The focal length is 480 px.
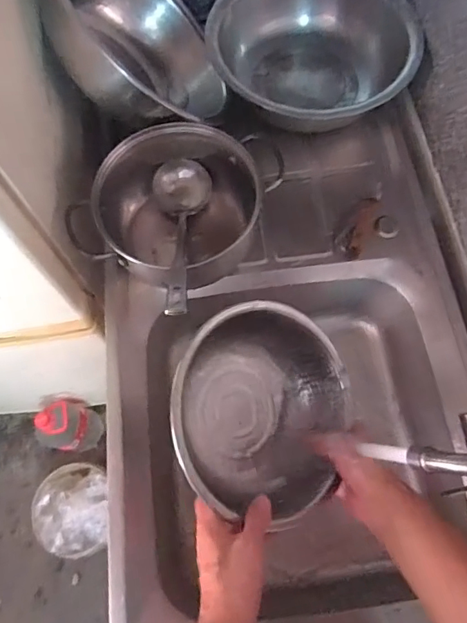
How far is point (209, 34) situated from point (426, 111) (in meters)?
0.379

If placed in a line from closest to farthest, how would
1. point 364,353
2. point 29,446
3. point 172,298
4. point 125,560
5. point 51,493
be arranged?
1. point 172,298
2. point 125,560
3. point 364,353
4. point 51,493
5. point 29,446

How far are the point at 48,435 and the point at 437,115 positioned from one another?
3.364ft

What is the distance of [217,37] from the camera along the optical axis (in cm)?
77.2

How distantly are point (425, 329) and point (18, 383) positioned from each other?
0.920 metres

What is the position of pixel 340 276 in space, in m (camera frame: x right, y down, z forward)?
(0.161, -0.053, 0.727)

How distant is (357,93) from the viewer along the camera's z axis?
840 mm

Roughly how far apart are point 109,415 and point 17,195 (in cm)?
30.5

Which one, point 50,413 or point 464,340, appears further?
point 50,413

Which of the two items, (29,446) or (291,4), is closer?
(291,4)

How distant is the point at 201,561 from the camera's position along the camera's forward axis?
0.466 metres

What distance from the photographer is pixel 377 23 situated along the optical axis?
79.1cm

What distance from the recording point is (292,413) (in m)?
0.628

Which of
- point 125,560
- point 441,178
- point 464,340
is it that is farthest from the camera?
point 441,178

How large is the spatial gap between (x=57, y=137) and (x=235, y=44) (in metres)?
0.352

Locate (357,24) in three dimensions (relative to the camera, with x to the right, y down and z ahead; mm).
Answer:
(211, -490, 802)

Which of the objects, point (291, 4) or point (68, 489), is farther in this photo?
point (68, 489)

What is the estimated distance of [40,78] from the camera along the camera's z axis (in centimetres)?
63.6

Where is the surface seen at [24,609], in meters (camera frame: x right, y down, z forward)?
(-0.532, 0.754, 1.272)

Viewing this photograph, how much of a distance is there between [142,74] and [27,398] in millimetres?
791

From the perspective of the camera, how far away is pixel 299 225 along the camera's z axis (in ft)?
2.464

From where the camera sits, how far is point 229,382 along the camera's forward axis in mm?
602

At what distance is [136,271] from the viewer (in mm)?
663
